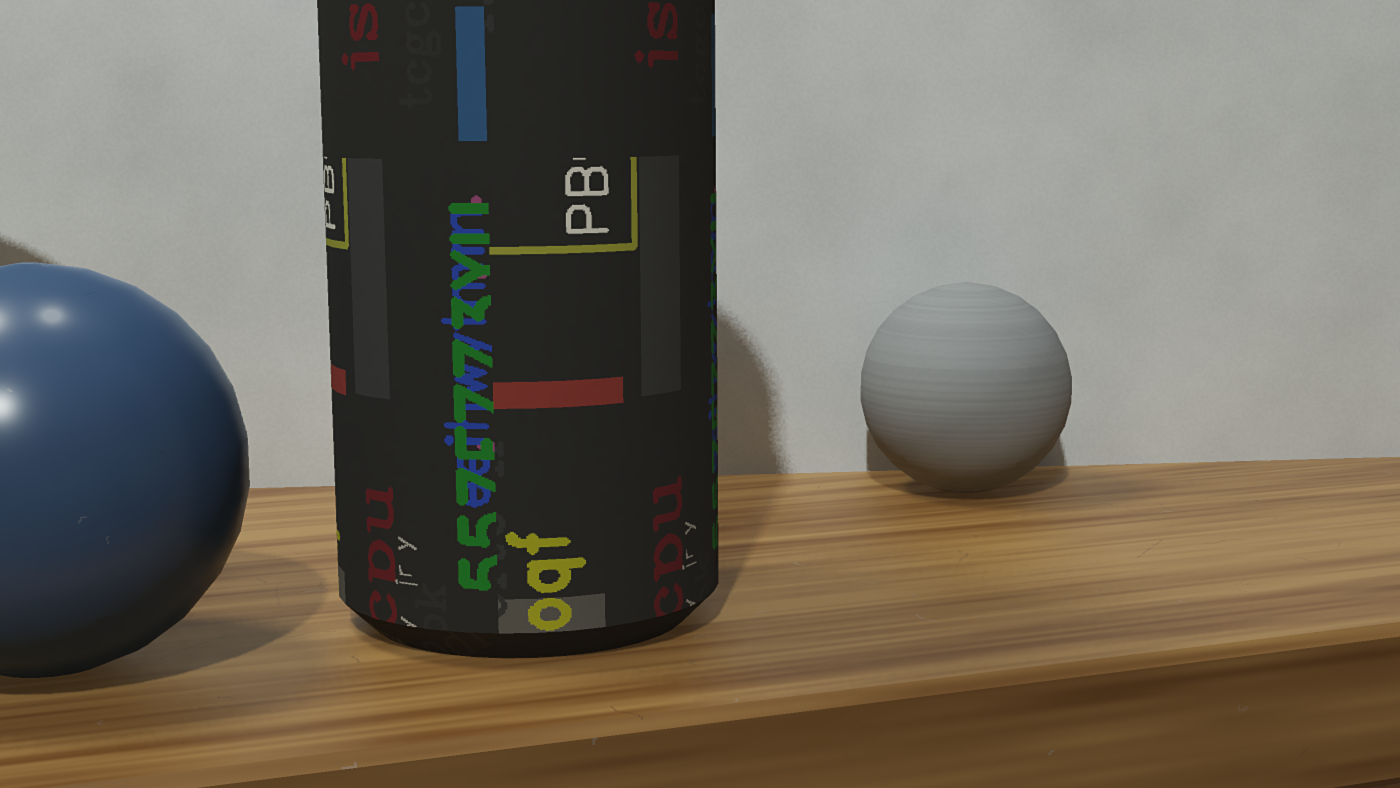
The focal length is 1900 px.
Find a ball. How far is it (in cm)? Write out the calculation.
Position in the image: (966, 387)
Edges: (861, 387), (1071, 387)
Size in the image = 1071 − 861 = 210 px
Physical size ≈ 4.8 cm
Depth = focal length × physical size / size in the image = 1900 × 4.8 / 210 = 43.4 cm
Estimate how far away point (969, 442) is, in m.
0.426
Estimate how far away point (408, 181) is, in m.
0.302
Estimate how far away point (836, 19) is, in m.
0.459
